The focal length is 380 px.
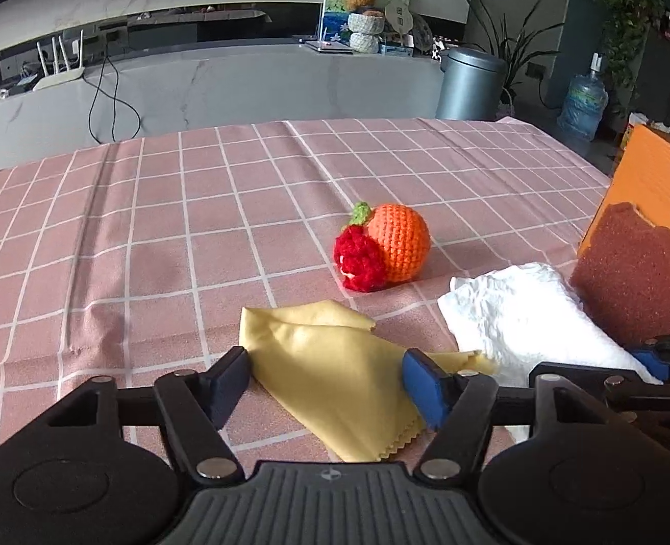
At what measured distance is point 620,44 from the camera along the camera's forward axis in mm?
1579

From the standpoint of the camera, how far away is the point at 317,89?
1289 millimetres

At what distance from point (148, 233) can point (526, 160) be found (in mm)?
387

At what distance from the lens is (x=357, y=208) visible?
201 mm

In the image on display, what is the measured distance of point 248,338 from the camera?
147 mm

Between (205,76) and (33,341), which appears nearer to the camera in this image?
(33,341)

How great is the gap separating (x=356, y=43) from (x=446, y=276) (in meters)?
1.439

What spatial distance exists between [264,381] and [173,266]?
4.02 inches

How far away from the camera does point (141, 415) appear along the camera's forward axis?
0.268ft

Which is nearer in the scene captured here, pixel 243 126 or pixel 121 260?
pixel 121 260

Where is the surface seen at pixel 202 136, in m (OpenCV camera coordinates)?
(-0.129, -0.132, 0.340)

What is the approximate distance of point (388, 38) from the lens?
1349 mm

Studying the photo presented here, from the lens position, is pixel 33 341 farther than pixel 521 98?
No

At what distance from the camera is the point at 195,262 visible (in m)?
0.208

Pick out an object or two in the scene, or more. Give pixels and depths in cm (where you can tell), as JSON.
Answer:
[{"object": "white cloth", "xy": [526, 318], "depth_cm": 16.0}, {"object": "grey bin", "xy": [471, 84], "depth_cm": 124.8}, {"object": "folded yellow cloth", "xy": [333, 375], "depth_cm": 13.3}, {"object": "water bottle", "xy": [583, 104]}]

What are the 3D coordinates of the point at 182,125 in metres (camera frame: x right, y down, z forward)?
(-0.540, -0.519, 1.205)

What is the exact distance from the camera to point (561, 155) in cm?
42.2

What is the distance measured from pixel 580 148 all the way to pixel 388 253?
2.190 m
